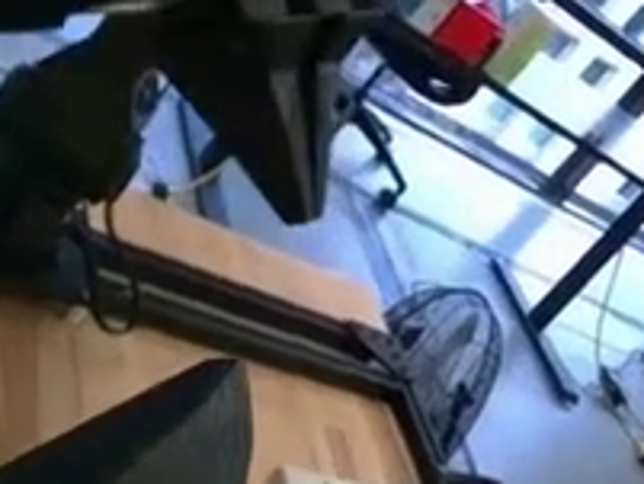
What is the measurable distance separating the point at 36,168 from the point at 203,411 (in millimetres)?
663

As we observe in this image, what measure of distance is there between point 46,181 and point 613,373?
11.340ft

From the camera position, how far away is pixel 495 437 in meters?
2.979

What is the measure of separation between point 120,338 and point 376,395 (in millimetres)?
256

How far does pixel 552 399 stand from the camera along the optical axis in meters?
3.414

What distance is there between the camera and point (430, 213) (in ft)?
13.121

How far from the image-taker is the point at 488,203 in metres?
4.481

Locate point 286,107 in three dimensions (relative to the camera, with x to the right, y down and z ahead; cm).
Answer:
(-1.1, -4.6, 36.1)

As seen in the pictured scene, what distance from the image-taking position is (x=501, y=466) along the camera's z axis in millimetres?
2858

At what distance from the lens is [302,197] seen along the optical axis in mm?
376

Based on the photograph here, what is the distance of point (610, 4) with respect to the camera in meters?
4.538

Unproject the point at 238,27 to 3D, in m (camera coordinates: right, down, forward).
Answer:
(-0.025, -0.068, 0.337)

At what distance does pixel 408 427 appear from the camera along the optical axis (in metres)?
0.932

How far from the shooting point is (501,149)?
15.429 ft

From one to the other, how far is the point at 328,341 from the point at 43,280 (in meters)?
0.284

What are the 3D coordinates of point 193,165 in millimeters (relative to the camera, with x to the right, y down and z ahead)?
(-348, -220, 3055)
